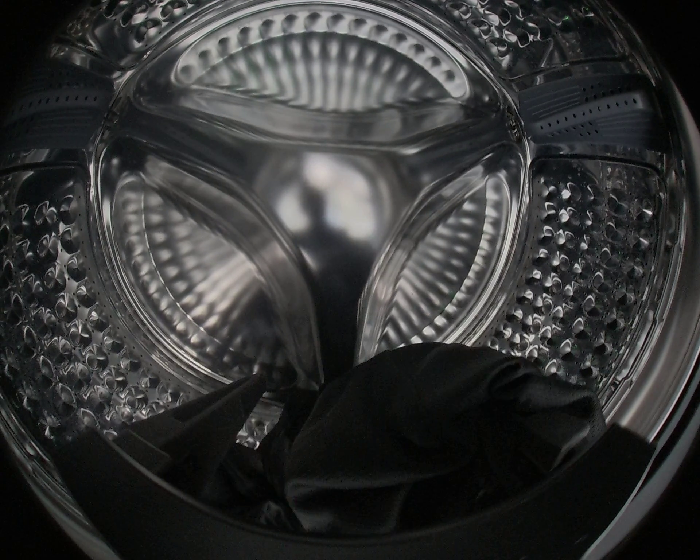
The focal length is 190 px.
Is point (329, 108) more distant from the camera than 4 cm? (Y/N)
Y
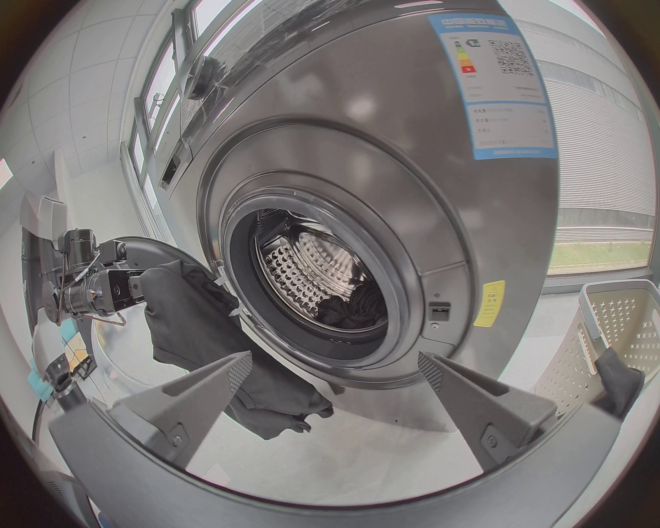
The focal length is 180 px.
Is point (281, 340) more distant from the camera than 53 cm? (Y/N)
N
